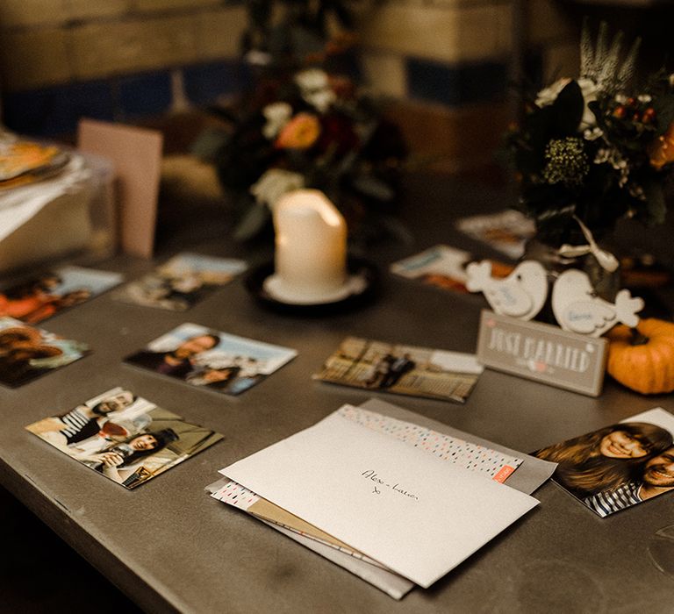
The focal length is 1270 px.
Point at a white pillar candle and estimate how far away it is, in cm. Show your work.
Location: (308, 249)
Opposite edges: (307, 189), (310, 303)
Span in pixels = √((310 − 307)² + (303 − 189)²) = 114 px
Actual span ≈ 11.0 cm
Distance from the camera = focal length × actual span ÷ span in pixels = 1270 × 11.0 ÷ 114 = 122.5 cm
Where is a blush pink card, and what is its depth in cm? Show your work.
Location: (130, 177)
Opposite edges: (114, 124), (149, 256)
Span in pixels = √((149 − 114)² + (256 − 124)²) = 137 px
Actual span ≈ 15.3 cm
Distance from the camera = focal length × actual span ÷ span in pixels = 1270 × 15.3 ÷ 137 = 141.8 cm
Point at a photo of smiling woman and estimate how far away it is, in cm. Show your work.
Location: (605, 457)
Opposite edges: (555, 473), (670, 436)
Span in pixels = √((670 − 555)² + (473 − 436)²) = 121 px
Actual span ≈ 9.4 cm
Distance from the camera = focal length × actual span ÷ span in pixels = 1270 × 9.4 ÷ 121 = 98.7 cm
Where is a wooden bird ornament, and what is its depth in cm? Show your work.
Location: (591, 306)
Opposite edges: (552, 295), (638, 318)
Span in pixels = √((638 − 552)² + (318 − 295)²) = 89 px
Actual span ≈ 7.5 cm
Distance from the camera = focal length × actual span ÷ span in pixels = 1270 × 7.5 ÷ 89 = 107.0 cm
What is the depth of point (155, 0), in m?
1.71
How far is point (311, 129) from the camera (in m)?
1.37
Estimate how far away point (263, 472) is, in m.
0.96
